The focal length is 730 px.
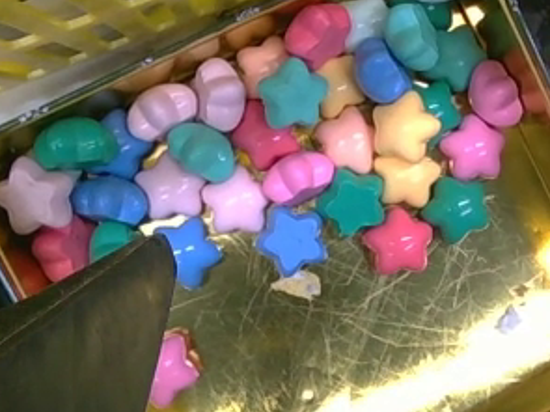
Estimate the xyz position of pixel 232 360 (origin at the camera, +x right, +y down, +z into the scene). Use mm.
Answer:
(-14, 54, 263)

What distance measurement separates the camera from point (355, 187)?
0.245 m

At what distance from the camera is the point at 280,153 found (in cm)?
24.8

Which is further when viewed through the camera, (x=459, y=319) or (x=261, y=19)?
(x=459, y=319)

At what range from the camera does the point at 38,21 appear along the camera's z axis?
7.07 inches

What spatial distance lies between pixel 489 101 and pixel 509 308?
0.077m

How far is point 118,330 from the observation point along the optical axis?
0.131 meters

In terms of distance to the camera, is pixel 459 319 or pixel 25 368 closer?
pixel 25 368

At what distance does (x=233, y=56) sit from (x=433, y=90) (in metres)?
0.069

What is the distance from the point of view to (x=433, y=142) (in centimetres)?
25.0

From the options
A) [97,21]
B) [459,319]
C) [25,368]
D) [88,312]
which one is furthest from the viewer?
[459,319]

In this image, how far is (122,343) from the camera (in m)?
0.133

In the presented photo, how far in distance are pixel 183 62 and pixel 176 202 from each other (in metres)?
0.046

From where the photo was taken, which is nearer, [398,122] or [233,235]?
[398,122]

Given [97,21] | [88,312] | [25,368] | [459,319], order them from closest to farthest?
[25,368]
[88,312]
[97,21]
[459,319]

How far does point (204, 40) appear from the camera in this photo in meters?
0.228

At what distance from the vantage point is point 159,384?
25.1 cm

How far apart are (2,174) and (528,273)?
18.0 cm

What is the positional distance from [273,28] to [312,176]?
0.051 meters

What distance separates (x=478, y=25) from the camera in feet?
0.812

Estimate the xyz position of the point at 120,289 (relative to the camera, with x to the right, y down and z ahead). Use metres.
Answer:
(-0.027, 0.015, 0.135)

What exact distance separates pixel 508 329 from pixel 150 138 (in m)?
0.144

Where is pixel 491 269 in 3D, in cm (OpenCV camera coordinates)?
(7.9, 2.3, 26.1)
